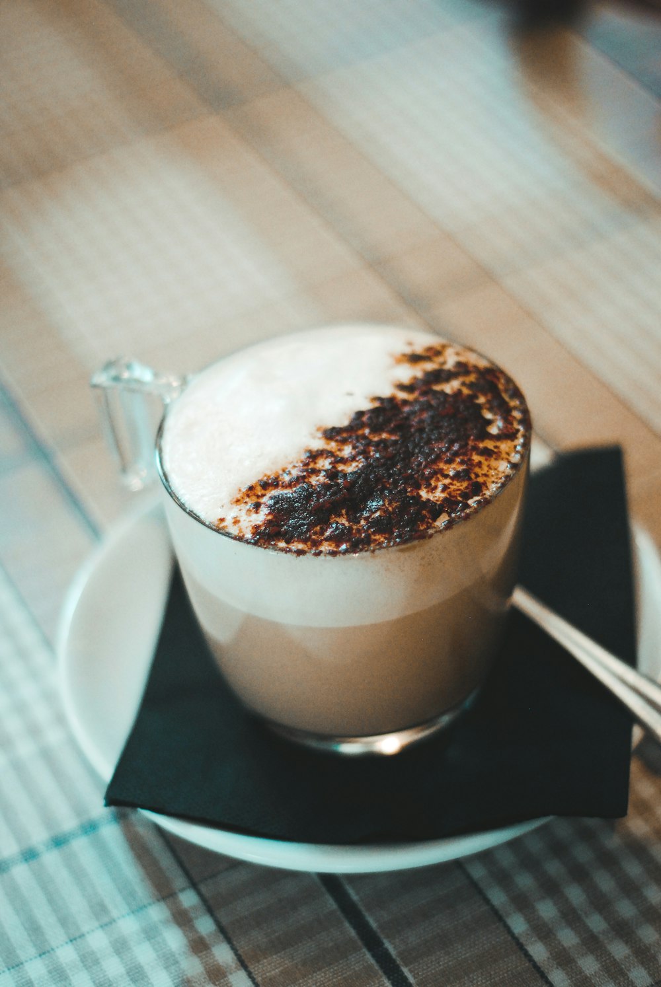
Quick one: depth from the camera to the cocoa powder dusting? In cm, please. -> 32.3
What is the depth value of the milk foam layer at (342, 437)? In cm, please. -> 32.9
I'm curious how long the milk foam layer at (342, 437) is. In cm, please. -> 8.3
